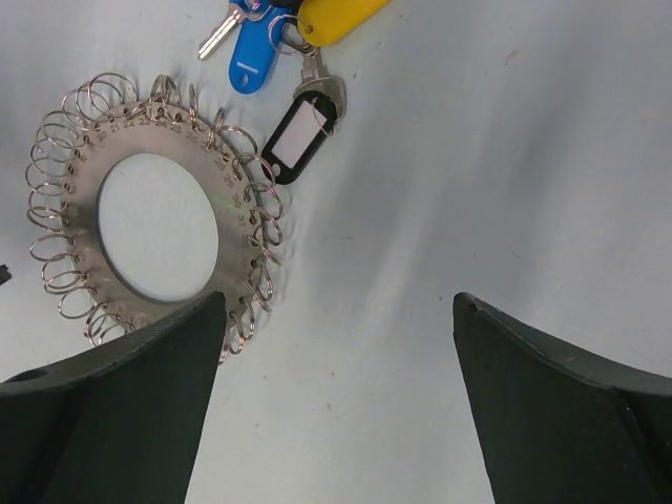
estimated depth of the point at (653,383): 6.9 centimetres
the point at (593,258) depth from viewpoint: 16.8 centimetres
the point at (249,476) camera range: 25.1 centimetres
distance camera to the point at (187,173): 21.9 centimetres
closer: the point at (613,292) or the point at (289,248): the point at (613,292)
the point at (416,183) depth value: 18.4 centimetres
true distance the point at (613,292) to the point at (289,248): 14.7 centimetres
